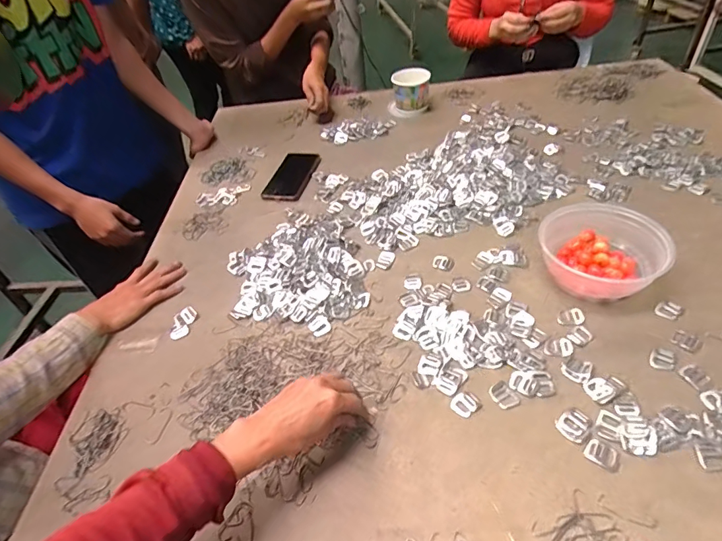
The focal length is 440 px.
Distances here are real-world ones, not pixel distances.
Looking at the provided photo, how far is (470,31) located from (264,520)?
1.45 meters

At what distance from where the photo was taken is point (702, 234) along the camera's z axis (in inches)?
27.29

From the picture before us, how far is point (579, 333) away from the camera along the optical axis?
57.9 centimetres

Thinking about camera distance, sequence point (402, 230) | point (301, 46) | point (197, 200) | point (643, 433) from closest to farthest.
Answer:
point (643, 433)
point (402, 230)
point (197, 200)
point (301, 46)

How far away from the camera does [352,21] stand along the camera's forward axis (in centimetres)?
259.2

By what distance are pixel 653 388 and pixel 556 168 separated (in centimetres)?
49.4

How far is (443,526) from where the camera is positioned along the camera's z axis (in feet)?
1.42

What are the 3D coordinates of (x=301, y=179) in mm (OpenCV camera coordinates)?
(-127, -195, 940)

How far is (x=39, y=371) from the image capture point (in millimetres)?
528

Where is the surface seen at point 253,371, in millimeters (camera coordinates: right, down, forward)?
(-142, 134, 580)

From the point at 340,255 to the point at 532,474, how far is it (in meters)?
0.42

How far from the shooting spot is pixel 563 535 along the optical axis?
1.362ft

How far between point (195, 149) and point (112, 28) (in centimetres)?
35.9

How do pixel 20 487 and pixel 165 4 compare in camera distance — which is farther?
pixel 165 4

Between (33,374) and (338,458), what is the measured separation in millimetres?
380

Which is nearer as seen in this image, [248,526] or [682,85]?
[248,526]

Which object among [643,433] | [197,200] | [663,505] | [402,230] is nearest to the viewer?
[663,505]

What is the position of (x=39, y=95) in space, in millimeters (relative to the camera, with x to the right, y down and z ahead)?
(-649, -353, 885)

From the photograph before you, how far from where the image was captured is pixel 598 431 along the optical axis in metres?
0.48

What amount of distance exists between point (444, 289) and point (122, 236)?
71.0cm

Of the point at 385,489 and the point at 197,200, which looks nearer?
the point at 385,489

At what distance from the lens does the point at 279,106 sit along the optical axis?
1270mm

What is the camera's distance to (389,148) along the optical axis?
1.05m
